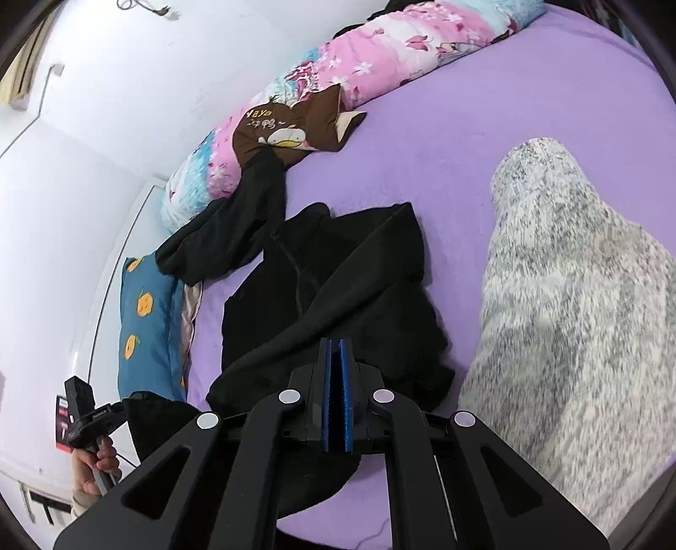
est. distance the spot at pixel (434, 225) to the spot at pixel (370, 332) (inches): 8.1
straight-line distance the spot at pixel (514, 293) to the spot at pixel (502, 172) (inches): 6.4
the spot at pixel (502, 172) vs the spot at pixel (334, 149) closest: spot at pixel (502, 172)
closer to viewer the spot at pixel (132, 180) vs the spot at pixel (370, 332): spot at pixel (370, 332)
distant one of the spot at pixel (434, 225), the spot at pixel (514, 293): spot at pixel (434, 225)
